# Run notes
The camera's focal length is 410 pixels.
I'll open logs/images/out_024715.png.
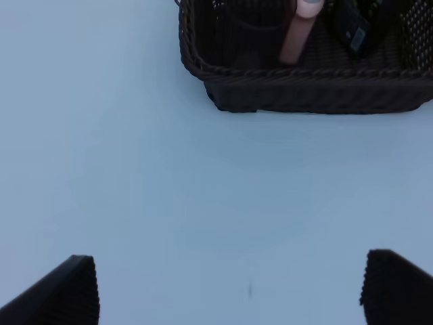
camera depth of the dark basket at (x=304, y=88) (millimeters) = 368
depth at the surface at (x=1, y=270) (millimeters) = 378
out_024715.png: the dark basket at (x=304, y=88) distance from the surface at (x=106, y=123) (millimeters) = 213
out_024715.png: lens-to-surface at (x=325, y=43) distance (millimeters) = 496
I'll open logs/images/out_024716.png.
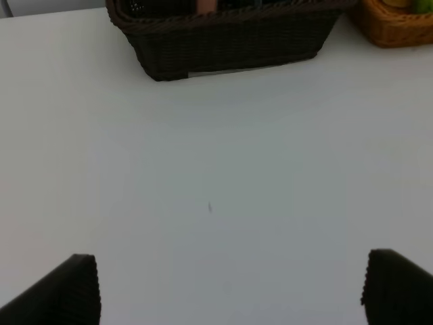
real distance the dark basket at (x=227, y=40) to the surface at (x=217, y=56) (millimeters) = 26
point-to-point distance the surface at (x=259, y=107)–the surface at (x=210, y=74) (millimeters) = 85
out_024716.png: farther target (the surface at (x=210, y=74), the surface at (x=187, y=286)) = surface at (x=210, y=74)
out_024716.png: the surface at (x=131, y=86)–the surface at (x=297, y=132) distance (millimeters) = 218
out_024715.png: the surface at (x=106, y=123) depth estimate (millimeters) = 443
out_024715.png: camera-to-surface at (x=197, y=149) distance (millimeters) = 433
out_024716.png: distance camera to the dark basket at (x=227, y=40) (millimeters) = 479
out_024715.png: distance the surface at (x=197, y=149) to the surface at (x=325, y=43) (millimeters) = 208
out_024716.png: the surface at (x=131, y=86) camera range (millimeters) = 525
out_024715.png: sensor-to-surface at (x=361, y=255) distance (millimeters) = 392
